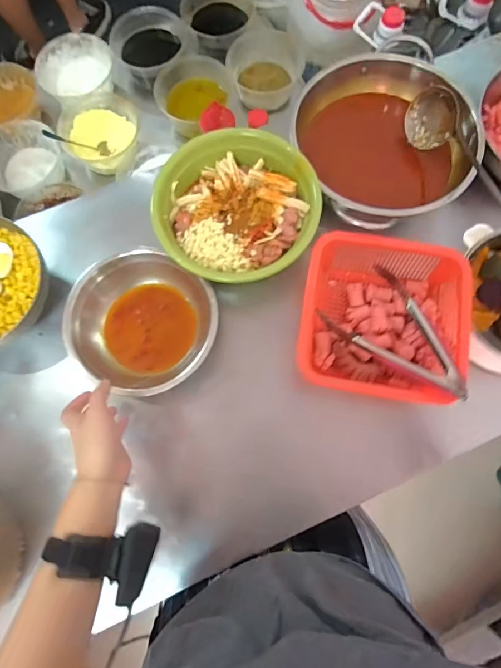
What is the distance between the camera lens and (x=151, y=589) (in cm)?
50.6

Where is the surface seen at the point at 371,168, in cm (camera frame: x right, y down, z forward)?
(22.4, -30.6, 75.2)

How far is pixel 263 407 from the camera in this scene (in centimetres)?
58.2

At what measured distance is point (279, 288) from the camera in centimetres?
57.9

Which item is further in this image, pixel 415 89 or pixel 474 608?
pixel 474 608

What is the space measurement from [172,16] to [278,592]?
111.5cm

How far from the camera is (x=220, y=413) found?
577mm

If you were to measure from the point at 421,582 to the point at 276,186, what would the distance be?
1.27 meters

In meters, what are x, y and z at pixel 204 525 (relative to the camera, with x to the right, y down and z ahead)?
(-0.061, 0.256, 0.543)

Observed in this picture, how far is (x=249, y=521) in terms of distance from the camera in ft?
1.79

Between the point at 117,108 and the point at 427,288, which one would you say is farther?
the point at 117,108

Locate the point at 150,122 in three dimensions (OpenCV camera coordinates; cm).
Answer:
(-21.2, -45.0, 86.2)

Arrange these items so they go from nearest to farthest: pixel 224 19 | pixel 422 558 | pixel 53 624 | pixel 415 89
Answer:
1. pixel 53 624
2. pixel 415 89
3. pixel 224 19
4. pixel 422 558

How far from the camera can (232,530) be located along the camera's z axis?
0.54 m

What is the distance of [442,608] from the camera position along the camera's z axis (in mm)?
1189

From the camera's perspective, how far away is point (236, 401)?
1.911ft

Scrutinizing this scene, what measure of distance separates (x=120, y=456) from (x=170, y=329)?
8.50 inches

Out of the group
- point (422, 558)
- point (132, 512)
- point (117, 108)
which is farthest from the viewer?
point (422, 558)

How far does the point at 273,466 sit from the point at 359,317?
24.3 centimetres

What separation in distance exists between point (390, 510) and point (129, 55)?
149.3cm

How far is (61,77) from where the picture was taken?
909mm

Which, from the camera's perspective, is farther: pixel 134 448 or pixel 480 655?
pixel 480 655

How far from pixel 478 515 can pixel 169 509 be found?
3.640 ft
